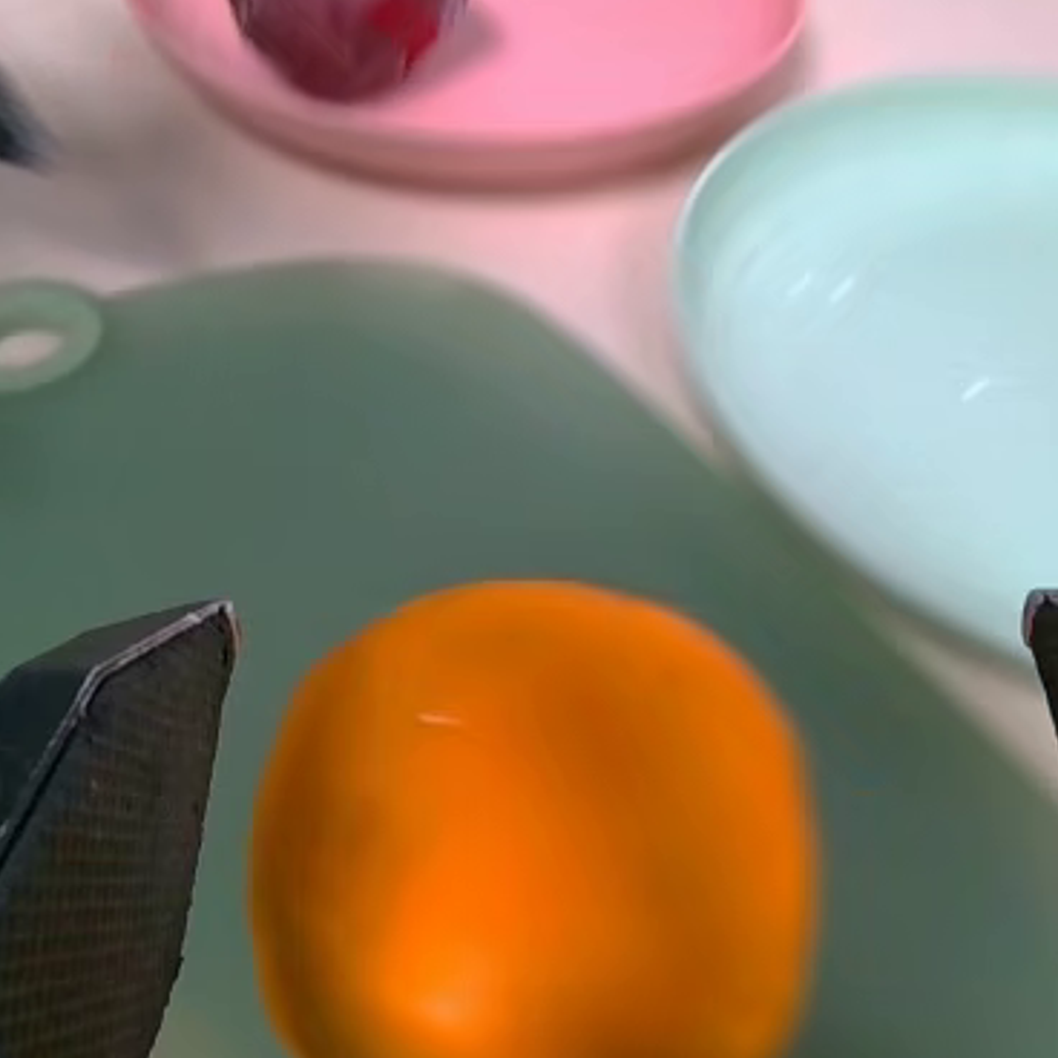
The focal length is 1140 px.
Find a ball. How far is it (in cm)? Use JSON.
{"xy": [530, 869], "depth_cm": 10.9}
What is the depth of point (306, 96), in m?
0.300
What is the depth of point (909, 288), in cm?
27.1
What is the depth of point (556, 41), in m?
0.332
